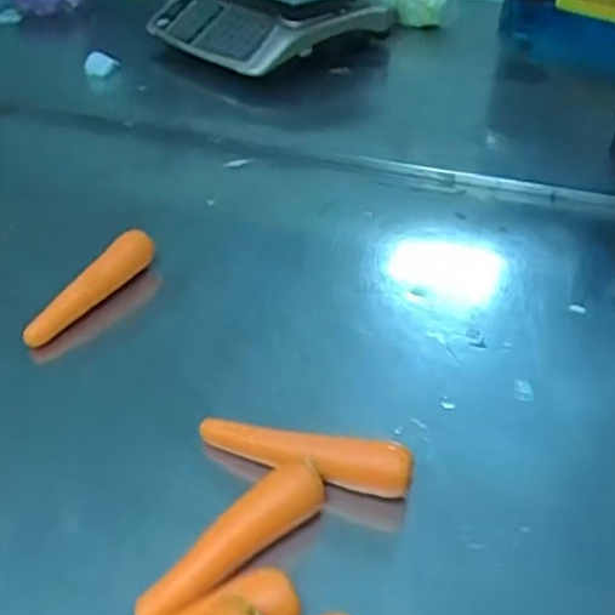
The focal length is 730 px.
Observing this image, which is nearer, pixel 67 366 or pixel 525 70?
pixel 67 366

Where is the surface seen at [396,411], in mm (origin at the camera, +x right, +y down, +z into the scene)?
(81, 96, 684)

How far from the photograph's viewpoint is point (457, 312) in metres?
0.814

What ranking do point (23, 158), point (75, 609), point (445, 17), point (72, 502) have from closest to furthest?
1. point (75, 609)
2. point (72, 502)
3. point (23, 158)
4. point (445, 17)

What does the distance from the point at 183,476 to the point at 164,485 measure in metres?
0.019

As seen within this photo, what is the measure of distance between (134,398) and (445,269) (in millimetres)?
836

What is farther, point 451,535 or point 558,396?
point 558,396

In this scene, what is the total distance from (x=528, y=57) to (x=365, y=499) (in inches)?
46.29

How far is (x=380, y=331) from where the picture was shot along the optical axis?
78.2cm

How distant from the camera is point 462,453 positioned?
2.113 ft

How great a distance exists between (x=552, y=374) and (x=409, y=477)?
0.718ft

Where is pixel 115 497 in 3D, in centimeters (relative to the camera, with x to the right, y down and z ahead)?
(-16.2, 16.0, 61.9)

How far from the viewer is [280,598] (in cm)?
50.4

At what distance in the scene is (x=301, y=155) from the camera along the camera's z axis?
1.118 m

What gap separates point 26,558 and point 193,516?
134 millimetres

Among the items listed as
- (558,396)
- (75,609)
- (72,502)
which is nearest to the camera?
(75,609)

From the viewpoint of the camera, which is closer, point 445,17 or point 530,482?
point 530,482

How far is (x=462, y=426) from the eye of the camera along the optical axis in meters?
0.670

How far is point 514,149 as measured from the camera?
1228 millimetres

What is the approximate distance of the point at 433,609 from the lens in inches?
21.48

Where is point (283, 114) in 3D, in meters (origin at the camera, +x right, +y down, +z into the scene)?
(-0.044, -0.353, 1.329)

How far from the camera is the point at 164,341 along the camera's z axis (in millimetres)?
762

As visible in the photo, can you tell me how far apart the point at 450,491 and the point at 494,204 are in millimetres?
509
